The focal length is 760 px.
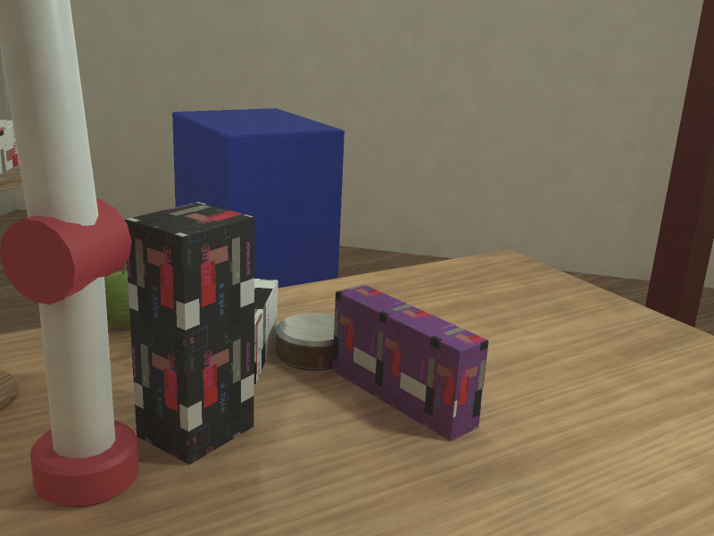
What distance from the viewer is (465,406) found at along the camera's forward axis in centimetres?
69.3

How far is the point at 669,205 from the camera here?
219.9 cm

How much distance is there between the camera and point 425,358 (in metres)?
0.698

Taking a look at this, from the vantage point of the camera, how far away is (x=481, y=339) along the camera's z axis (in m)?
0.687

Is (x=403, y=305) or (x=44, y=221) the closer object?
(x=44, y=221)

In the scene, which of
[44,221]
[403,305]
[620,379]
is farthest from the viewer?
[620,379]

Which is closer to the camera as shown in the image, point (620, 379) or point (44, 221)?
point (44, 221)

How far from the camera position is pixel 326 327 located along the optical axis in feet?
2.741

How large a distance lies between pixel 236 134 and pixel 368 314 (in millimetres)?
1121

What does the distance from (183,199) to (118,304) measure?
1.259 meters

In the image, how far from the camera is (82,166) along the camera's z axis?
1.714 feet

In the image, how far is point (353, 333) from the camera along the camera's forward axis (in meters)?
0.772

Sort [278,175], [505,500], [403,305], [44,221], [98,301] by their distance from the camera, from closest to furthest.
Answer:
[44,221]
[98,301]
[505,500]
[403,305]
[278,175]

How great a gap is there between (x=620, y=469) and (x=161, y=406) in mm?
404

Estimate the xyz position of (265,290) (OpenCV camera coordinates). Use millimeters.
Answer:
(-101, 25, 839)

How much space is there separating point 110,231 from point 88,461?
0.587 ft

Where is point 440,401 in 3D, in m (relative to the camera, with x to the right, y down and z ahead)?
(0.077, 0.122, 0.694)

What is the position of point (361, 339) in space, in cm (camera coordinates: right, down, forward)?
(0.5, 7.3, 76.4)

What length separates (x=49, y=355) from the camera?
557 mm

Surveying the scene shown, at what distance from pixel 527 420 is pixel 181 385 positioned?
335mm

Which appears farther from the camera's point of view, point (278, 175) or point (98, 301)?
point (278, 175)

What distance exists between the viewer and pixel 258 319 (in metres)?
0.766

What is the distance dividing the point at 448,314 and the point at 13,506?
0.563 metres
